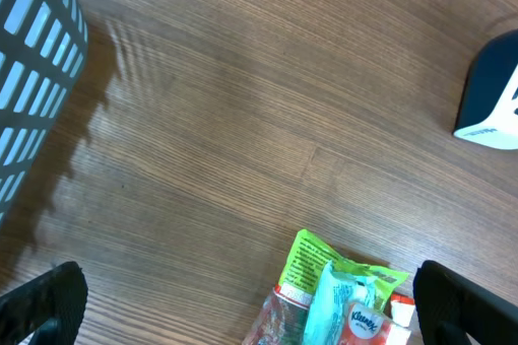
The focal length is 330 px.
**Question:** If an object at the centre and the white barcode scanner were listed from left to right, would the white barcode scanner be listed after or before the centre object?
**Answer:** after

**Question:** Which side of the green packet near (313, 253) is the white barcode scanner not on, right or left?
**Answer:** left

